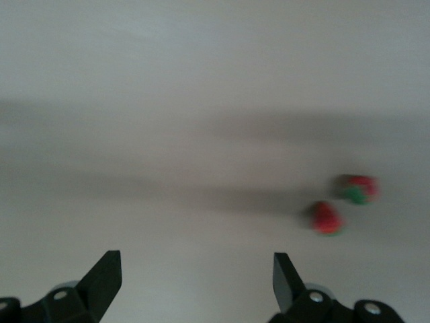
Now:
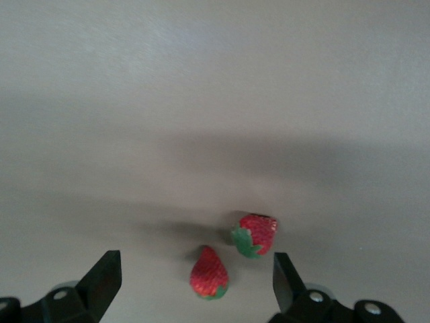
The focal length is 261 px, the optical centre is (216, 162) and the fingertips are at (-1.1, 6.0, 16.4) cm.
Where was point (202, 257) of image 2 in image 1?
[321, 209]
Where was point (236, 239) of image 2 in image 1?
[349, 193]
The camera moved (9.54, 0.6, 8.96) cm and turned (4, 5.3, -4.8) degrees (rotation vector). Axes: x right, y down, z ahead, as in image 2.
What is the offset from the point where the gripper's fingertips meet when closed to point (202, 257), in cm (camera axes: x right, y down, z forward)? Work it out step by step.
In image 1: (321, 209)
Lens distortion: small
Without the rotation = (321, 209) rotated by (-4, -5.3, 4.8) degrees = (290, 234)
Disparity in x = 290 - 202 = 88 px
Pixels from centre = 290 - 216 = 74 px
Depth = (focal length * move right - pixels from centre * move ahead) / disparity = (261 * 9.54 - 74 * 8.96) / 88 = (2489.94 - 663.04) / 88 = 1826.9 / 88 = 20.8 cm
Right of the camera = (x - centre x) * depth / focal length = (202 - 216) * 20.8 / 261 = -1.1 cm
Down from the camera = (y - centre y) * depth / focal length = (257 - 162) * 20.8 / 261 = 7.6 cm
Offset = (right, down, depth) - fingertips = (-1.1, 7.6, 20.8) - (-1.1, 6.0, 16.4) = (0.0, 1.6, 4.4) cm
Between the fingers? no
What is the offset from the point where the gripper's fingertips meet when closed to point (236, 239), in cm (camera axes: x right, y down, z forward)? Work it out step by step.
In image 1: (349, 193)
Lens distortion: small
Without the rotation = (349, 193) rotated by (-4, -5.3, 4.8) degrees = (318, 220)
Disparity in x = 318 - 236 = 82 px
Pixels from centre = 318 - 216 = 102 px
Depth = (focal length * move right - pixels from centre * move ahead) / disparity = (261 * 9.54 - 102 * 8.96) / 82 = (2489.94 - 913.92) / 82 = 1576.02 / 82 = 19.2 cm
Right of the camera = (x - centre x) * depth / focal length = (236 - 216) * 19.2 / 261 = 1.5 cm
Down from the camera = (y - centre y) * depth / focal length = (239 - 162) * 19.2 / 261 = 5.7 cm
Offset = (right, down, depth) - fingertips = (1.5, 5.7, 19.2) - (-1.1, 6.0, 16.4) = (2.6, -0.3, 2.8) cm
Between the fingers? no
